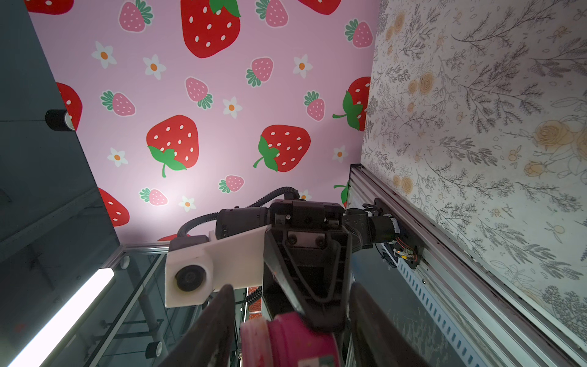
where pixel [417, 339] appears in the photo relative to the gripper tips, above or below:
Below.
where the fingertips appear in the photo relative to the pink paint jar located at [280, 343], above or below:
Above.
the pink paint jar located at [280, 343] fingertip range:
0.7 inches.
